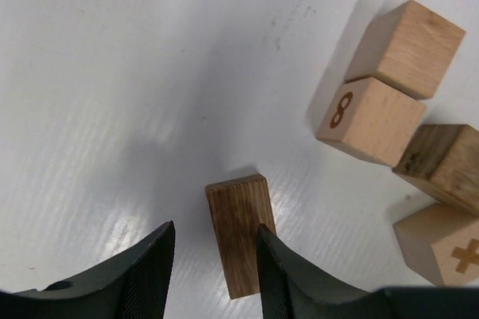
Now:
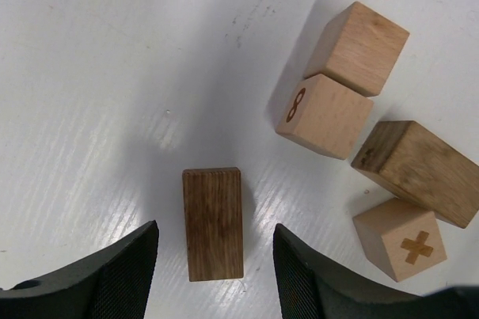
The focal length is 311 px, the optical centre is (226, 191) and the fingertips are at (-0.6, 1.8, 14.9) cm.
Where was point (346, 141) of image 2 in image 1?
[397, 147]
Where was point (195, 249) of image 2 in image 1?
[231, 266]
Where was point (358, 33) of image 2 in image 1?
[412, 33]
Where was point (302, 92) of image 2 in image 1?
[348, 96]
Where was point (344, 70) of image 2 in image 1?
[396, 72]
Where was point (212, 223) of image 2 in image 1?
[245, 237]
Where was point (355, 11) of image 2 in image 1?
[410, 10]
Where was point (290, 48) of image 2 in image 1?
[331, 50]
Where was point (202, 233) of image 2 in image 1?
[236, 248]
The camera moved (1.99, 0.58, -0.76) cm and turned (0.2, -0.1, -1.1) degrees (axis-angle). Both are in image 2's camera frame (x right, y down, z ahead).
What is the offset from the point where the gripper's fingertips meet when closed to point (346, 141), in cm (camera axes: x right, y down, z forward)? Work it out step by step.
Match in image 1: (397, 147)
Lens distortion: small
With the camera's turn undone = (397, 147) rotated by (-0.2, 0.1, 1.1) degrees = (398, 151)
Disparity in x = 398 - 346 = 52 px
Pixels from centre = 398 - 226 = 172 px
Depth = (focal length * move right - pixels from centre * move ahead) / disparity = (311 * 1.99 - 172 * (-0.76)) / 52 = (618.89 - (-130.72)) / 52 = 749.61 / 52 = 14.4 cm
Right of the camera = (x - centre x) * depth / focal length = (346 - 226) * 14.4 / 311 = 5.6 cm
Down from the camera = (y - centre y) * depth / focal length = (141 - 191) * 14.4 / 311 = -2.3 cm
From the fingertips = (right, down, depth) - fingertips = (5.6, -2.3, 14.4) - (-0.6, 1.8, 14.9) = (6.2, -4.1, -0.5) cm
Between the fingers? no
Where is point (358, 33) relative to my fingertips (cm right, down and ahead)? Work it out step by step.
Match in image 1: (412, 33)
Lens distortion: small
With the camera's turn undone = (412, 33) rotated by (-0.2, 0.1, 1.1) degrees = (415, 38)
Disparity in x = 415 - 358 = 57 px
Pixels from centre = 415 - 226 = 189 px
Depth = (focal length * move right - pixels from centre * move ahead) / disparity = (311 * 1.99 - 189 * (-0.76)) / 57 = (618.89 - (-143.64)) / 57 = 762.53 / 57 = 13.4 cm
Right of the camera = (x - centre x) * depth / focal length = (358 - 226) * 13.4 / 311 = 5.7 cm
Down from the camera = (y - centre y) * depth / focal length = (33 - 191) * 13.4 / 311 = -6.8 cm
From the fingertips = (right, down, depth) - fingertips = (5.7, -6.8, 13.4) - (-0.6, 1.8, 14.9) = (6.3, -8.6, -1.5) cm
Between the fingers? no
